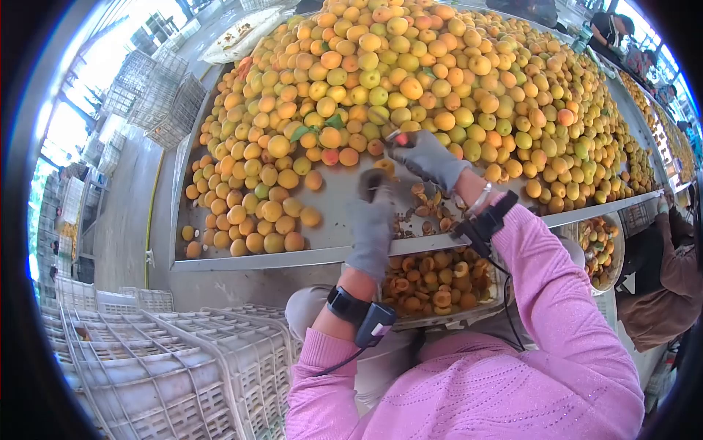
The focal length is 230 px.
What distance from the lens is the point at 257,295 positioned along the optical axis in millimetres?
859

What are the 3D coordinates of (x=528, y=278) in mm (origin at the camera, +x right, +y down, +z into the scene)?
(215, 76, 242)

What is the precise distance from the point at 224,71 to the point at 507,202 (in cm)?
100.7

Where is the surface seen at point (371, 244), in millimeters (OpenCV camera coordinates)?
(3, 29, 286)

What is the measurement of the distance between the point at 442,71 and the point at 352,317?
0.48 metres

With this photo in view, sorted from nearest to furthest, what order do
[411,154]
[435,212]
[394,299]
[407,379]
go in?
1. [407,379]
2. [411,154]
3. [435,212]
4. [394,299]

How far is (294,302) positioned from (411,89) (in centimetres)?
45.9

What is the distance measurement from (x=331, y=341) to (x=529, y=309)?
27.8 cm

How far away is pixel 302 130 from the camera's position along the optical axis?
16.91 inches

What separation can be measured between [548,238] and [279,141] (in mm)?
515

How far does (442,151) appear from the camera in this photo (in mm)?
319

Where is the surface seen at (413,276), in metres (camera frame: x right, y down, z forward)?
(0.115, 0.144, 0.573)

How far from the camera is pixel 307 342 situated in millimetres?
289

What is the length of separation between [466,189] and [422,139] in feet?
0.36

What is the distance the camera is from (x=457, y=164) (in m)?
0.31

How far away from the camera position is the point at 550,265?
0.22 m

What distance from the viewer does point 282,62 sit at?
0.42 m

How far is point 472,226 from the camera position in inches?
12.63

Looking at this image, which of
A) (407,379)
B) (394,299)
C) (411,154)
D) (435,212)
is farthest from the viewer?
(394,299)

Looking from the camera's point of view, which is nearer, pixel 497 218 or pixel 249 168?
pixel 497 218

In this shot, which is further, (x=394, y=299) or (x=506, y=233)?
(x=394, y=299)

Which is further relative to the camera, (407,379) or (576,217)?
(576,217)

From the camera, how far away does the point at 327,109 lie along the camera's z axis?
0.42m
